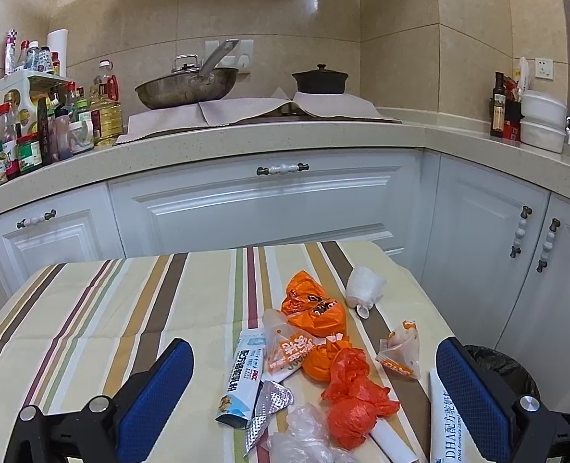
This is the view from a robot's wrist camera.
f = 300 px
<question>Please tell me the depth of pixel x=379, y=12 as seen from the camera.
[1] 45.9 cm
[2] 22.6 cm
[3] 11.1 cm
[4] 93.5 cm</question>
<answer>4</answer>
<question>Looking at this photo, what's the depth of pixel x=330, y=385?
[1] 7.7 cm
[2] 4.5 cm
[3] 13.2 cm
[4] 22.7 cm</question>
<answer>4</answer>
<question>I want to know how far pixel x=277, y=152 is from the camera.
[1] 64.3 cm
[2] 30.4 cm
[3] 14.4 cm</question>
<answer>1</answer>
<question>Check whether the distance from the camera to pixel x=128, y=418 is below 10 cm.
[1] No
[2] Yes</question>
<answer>2</answer>
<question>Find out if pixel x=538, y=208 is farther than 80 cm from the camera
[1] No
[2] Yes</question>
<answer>1</answer>
